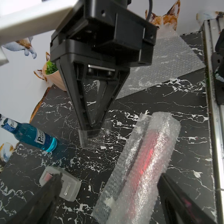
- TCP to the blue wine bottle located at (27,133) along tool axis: 242 mm
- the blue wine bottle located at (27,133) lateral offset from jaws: 250 mm left
